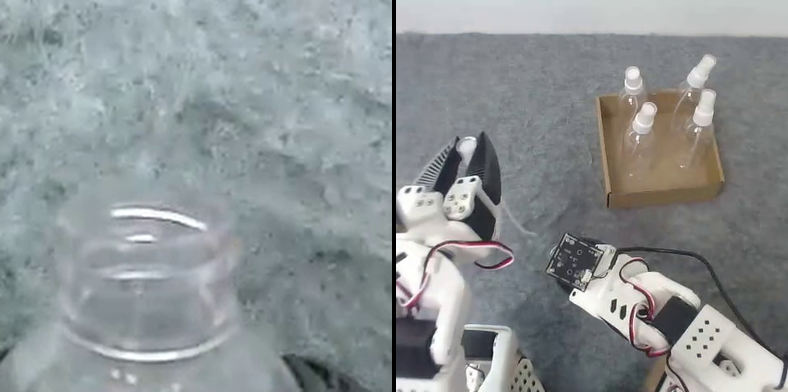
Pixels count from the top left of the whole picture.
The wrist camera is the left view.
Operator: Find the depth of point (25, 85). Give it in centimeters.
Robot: Somewhere near 21 cm.
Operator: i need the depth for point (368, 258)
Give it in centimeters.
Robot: The depth is 22 cm.
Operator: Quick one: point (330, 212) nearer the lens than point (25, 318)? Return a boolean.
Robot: False
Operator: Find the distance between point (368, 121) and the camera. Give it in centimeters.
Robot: The depth is 23 cm.
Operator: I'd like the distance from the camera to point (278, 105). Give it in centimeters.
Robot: Looks like 23 cm.
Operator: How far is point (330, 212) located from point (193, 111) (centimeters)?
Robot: They're about 4 cm apart.
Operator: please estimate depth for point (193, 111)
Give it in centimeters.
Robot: Somewhere near 22 cm.
